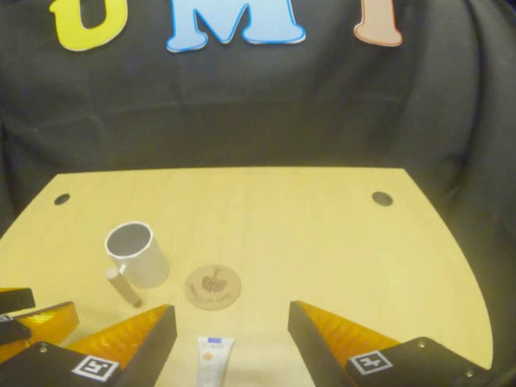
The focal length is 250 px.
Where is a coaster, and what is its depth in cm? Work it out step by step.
Location: (213, 287)
Edges: (184, 287), (241, 287)
Apparent span = 241 − 184 = 57 px
Actual span ≈ 8.6 cm
Distance from the camera = focal length × actual span ÷ apparent span = 250 × 8.6 ÷ 57 = 37.7 cm
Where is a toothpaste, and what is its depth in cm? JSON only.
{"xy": [209, 380], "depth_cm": 23.1}
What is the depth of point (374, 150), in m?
0.728
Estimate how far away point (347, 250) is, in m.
0.404
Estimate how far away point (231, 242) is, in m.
0.439
